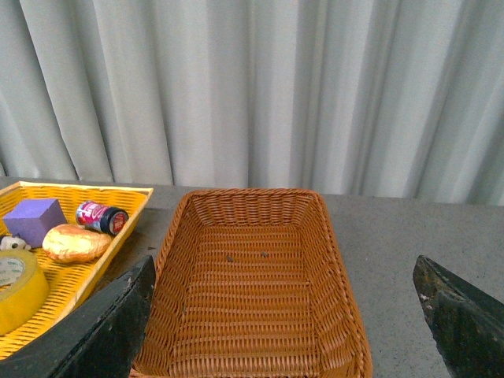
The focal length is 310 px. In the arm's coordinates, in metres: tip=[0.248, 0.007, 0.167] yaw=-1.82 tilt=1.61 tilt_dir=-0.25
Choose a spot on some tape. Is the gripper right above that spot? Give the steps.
Tape: at (12, 298)
Spot straight below the gripper: below the picture
Offset right in the picture ≈ -0.304 m
Offset up in the picture ≈ 0.194 m
Picture right, in the arm's axes = (cos(yaw), sin(yaw)) = (cos(-1.82), sin(-1.82)) = (-0.247, -0.969)
Picture up, in the arm's axes = (-sin(yaw), cos(yaw)) = (0.969, -0.247)
Move = offset right × picture right + offset up × picture up = -0.304 × (-0.247, -0.969) + 0.194 × (0.969, -0.247) = (0.263, 0.247) m
Target = tip + move = (0.248, 0.007) + (0.263, 0.247) = (0.511, 0.254) m
Distance to move = √(0.263² + 0.247²) = 0.361 m
Lined up (within 0.02 m)? 0.361 ≥ 0.02, so no
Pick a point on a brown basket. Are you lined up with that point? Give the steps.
Brown basket: at (169, 261)
Spot straight below the gripper: below the picture
Offset right in the picture ≈ -0.125 m
Offset up in the picture ≈ 0.250 m
Picture right, in the arm's axes = (cos(yaw), sin(yaw)) = (cos(-1.82), sin(-1.82)) = (-0.247, -0.969)
Picture up, in the arm's axes = (-sin(yaw), cos(yaw)) = (0.969, -0.247)
Move = offset right × picture right + offset up × picture up = -0.125 × (-0.247, -0.969) + 0.250 × (0.969, -0.247) = (0.273, 0.059) m
Target = tip + move = (0.248, 0.007) + (0.273, 0.059) = (0.521, 0.066) m
Distance to move = √(0.273² + 0.059²) = 0.279 m
Lined up (within 0.02 m)? 0.279 ≥ 0.02, so no
